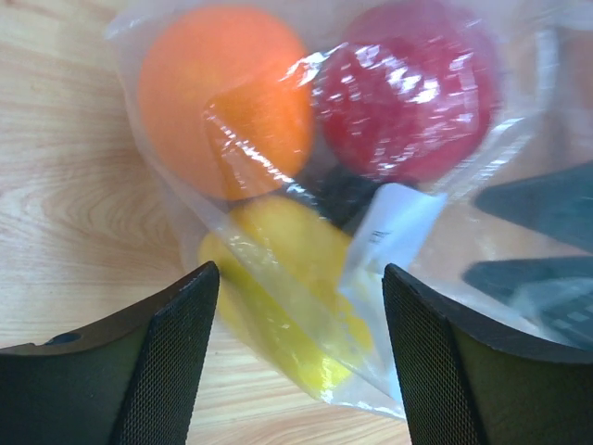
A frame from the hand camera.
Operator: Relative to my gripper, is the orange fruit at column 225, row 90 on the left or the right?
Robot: left
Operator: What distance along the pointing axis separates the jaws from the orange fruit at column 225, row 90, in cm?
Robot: 5.0 cm
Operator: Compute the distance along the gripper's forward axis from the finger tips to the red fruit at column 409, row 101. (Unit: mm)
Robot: 62 mm
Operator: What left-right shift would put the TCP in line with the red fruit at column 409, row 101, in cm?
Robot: 4.7 cm right
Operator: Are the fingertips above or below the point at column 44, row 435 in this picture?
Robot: above
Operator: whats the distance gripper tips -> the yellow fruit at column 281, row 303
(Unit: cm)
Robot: 1.4 cm
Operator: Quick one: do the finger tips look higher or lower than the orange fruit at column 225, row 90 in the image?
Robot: lower
